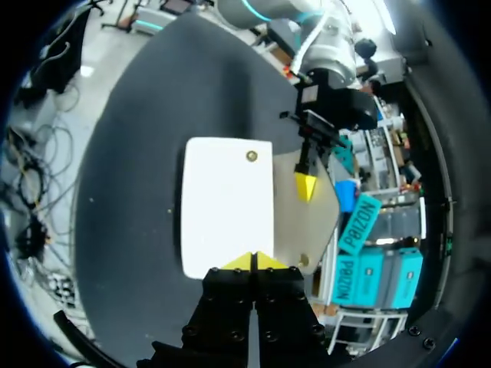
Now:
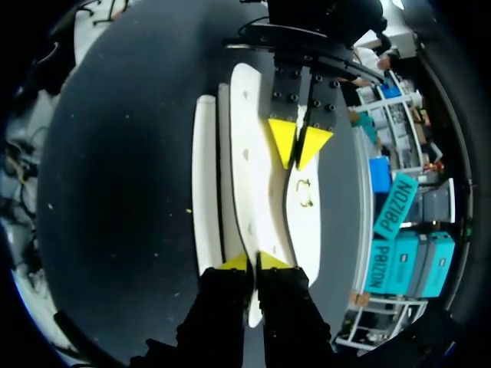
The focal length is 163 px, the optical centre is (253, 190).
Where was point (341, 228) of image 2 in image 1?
hidden
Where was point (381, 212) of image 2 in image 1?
[345, 230]
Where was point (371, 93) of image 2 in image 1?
hidden
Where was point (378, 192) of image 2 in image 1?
[344, 212]
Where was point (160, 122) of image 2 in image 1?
[158, 161]
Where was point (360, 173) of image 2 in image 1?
hidden
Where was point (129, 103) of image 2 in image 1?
[141, 147]
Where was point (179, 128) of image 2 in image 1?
[168, 165]
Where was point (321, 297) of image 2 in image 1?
hidden
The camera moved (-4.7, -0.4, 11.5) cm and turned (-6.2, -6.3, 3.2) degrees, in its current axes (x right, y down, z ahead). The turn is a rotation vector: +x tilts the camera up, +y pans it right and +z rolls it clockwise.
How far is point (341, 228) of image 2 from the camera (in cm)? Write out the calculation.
Match in image 1: hidden, so can't triangulate
Depth by eye ≈ 33.6 cm
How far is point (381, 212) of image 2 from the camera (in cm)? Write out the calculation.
Match in image 1: (345, 230)
Lens distortion: too large to triangulate
Depth by eye ≈ 66.5 cm
